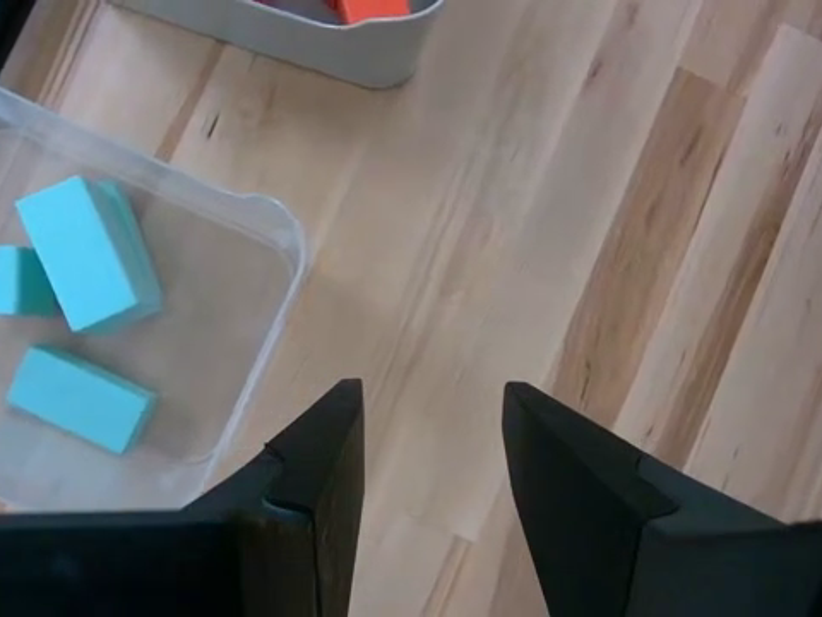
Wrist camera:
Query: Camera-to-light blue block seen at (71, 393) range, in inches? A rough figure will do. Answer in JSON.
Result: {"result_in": 10}
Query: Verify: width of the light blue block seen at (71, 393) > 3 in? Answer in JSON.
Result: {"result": false}
